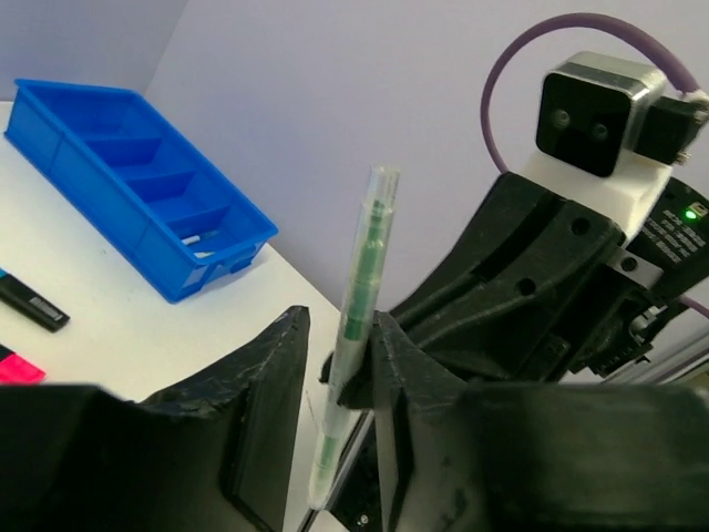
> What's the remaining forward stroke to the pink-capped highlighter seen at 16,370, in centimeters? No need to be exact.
9 cm
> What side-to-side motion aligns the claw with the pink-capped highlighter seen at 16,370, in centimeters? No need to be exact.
30 cm to the left
